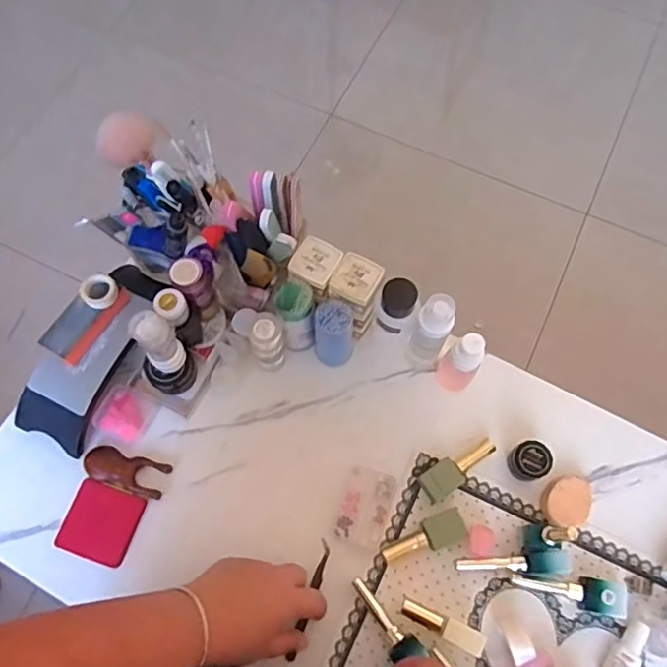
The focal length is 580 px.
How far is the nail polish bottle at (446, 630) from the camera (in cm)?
56.4
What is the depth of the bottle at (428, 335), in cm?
60.7
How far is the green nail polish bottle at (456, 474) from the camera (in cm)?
62.0
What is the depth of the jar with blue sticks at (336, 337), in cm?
63.2
